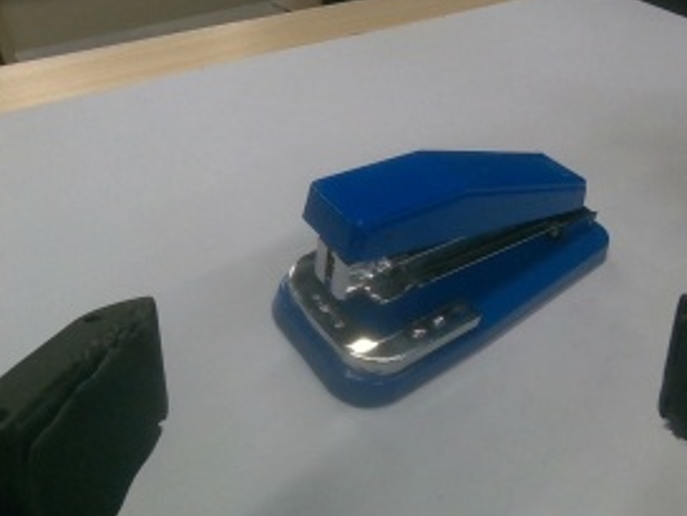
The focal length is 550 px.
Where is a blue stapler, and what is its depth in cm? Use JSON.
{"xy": [459, 232], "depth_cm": 16.4}
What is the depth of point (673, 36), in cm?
41.5
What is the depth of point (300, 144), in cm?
26.4
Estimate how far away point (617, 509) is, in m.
0.150
